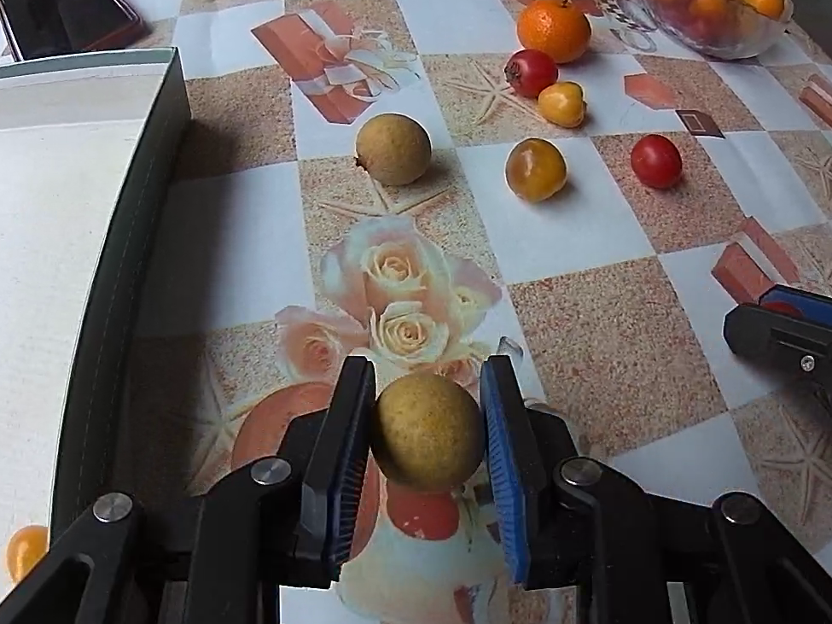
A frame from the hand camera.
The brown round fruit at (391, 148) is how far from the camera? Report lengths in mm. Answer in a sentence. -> Seen from the camera, the brown round fruit at (391, 148) lies at a depth of 181 mm.
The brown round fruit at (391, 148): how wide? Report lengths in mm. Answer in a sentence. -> The true width of the brown round fruit at (391, 148) is 27 mm.
